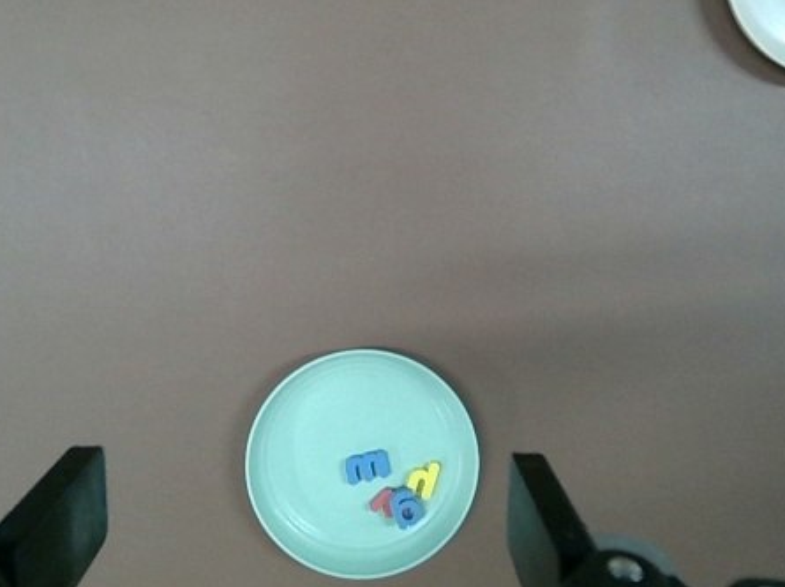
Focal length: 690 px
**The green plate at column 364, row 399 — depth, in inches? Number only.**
23.8

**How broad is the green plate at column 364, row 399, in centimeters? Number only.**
20.3

